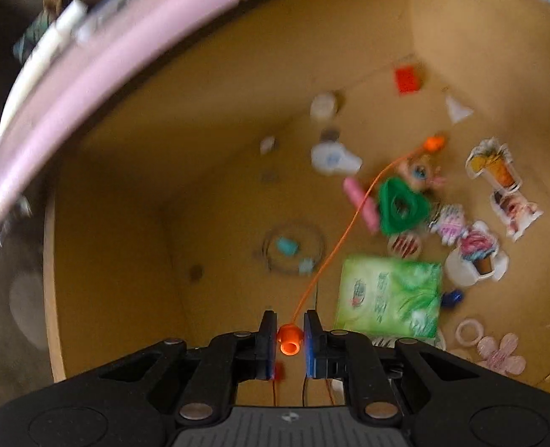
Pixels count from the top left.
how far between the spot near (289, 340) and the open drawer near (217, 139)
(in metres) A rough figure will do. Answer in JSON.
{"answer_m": 0.23}
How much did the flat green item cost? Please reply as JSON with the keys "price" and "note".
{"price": null, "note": "The photo can't show what it cost."}
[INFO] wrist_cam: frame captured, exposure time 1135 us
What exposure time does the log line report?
The log line reports an exposure time of 1135 us.
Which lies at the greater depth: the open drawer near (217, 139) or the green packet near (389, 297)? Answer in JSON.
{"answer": "open drawer"}
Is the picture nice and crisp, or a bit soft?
It's a bit soft, with many of the small items looking slightly blurred.
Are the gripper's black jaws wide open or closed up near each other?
The jaws are nearly closed, with just a narrow gap between their tips.
